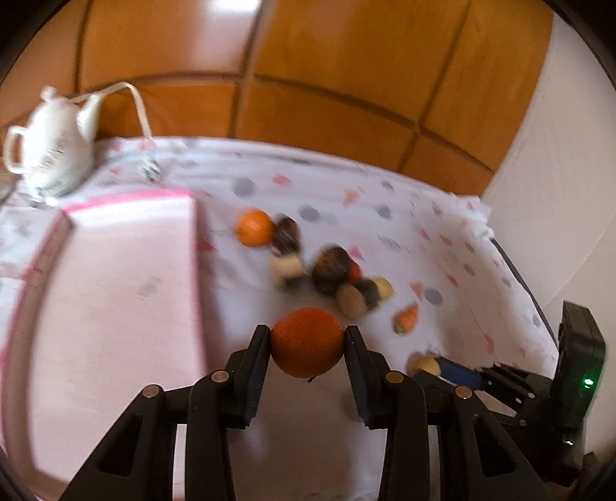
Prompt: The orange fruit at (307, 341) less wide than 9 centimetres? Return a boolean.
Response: true

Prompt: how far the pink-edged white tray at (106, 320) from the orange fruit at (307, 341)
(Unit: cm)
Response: Best guess: 16.7 centimetres.

